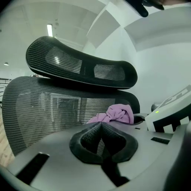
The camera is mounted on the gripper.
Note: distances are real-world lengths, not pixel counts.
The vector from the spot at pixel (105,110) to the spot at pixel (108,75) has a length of 140 mm.
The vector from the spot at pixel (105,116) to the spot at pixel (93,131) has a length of 64 mm.
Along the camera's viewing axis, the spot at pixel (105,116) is 137 mm out.
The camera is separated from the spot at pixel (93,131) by 80 mm.
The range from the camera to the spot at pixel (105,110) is 221 mm.
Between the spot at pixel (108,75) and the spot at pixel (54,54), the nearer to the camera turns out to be the spot at pixel (54,54).
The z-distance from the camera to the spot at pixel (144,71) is 291 mm.
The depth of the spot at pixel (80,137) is 59 mm.
